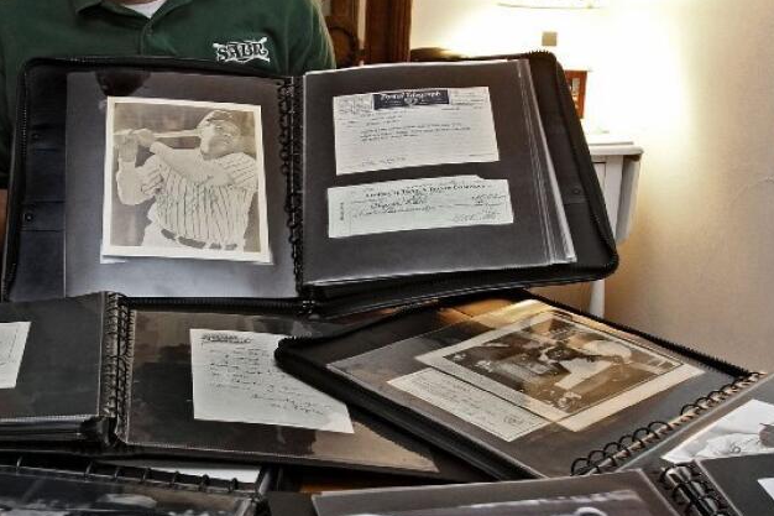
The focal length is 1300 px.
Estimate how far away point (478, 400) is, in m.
1.061
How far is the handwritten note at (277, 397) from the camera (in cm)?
109.4
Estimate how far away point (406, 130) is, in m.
1.293
